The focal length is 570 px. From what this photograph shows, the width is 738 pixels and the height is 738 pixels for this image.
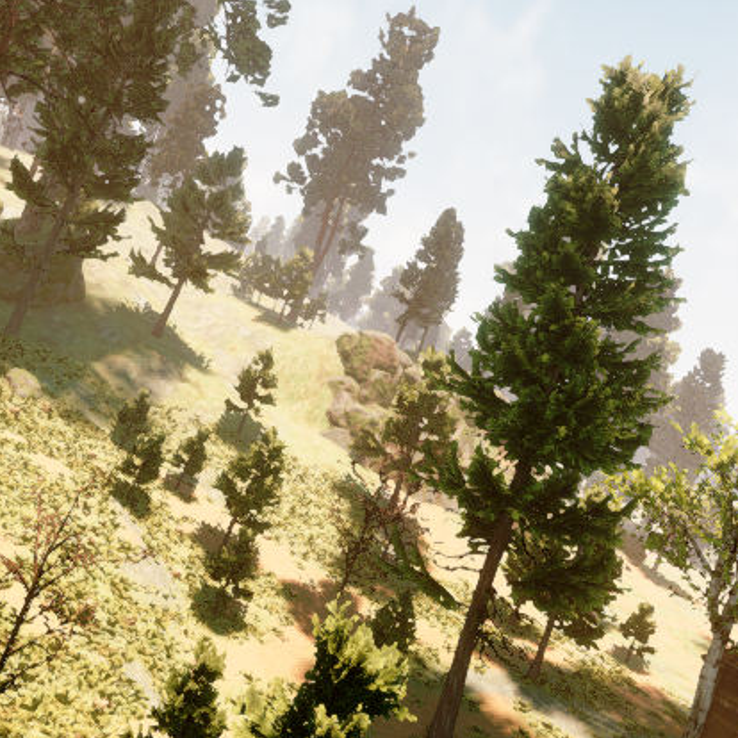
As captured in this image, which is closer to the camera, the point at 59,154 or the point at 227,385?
the point at 59,154

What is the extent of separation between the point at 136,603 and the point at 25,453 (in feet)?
28.9

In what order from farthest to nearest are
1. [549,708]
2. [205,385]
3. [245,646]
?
[205,385], [549,708], [245,646]

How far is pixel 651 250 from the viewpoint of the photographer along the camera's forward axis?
802 inches

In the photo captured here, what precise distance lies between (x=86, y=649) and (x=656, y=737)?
77.0 feet

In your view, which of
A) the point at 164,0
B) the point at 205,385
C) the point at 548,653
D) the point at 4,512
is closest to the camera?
the point at 4,512

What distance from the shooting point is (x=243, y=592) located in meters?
21.6

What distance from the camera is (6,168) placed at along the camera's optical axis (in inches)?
2467

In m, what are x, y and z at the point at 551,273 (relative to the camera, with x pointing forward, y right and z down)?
(19.77, 5.98, -3.21)

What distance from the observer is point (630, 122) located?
20173 mm

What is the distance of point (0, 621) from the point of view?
14227mm

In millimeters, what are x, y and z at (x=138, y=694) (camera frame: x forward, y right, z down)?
(14767, -6173, 8624)

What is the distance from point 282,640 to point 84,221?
28417 millimetres

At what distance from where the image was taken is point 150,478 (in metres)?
25.0

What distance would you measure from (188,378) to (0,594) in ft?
90.9

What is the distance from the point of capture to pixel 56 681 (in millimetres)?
13357

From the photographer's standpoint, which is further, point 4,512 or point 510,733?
point 510,733

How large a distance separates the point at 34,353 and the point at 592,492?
31.8 meters

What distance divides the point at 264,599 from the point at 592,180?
807 inches

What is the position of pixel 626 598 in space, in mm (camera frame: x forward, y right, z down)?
(48940, 20352, 18363)

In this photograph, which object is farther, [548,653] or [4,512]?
[548,653]

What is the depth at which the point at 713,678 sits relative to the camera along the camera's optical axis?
25.1 metres

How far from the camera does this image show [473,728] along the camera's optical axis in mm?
21529
